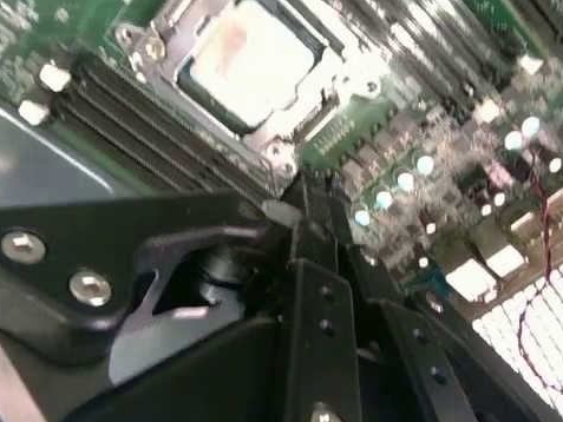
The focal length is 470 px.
The camera is separated from pixel (119, 179) by 24 cm.
Comparing pixel (395, 375) with pixel (25, 106), the object at greater depth is pixel (25, 106).
Straight-line distance, the cpu at (248, 55) to pixel (458, 134): 11 cm.
From where the picture was taken, the cpu at (248, 55) is about 20 cm away.
The z-distance from the camera to pixel (248, 288) is 11 cm.
The distance from the camera to pixel (335, 246) is 12 cm.
The photo places pixel (458, 134) at a depth of 22 cm.
Measured from the camera, pixel (383, 32) is 20 cm away.
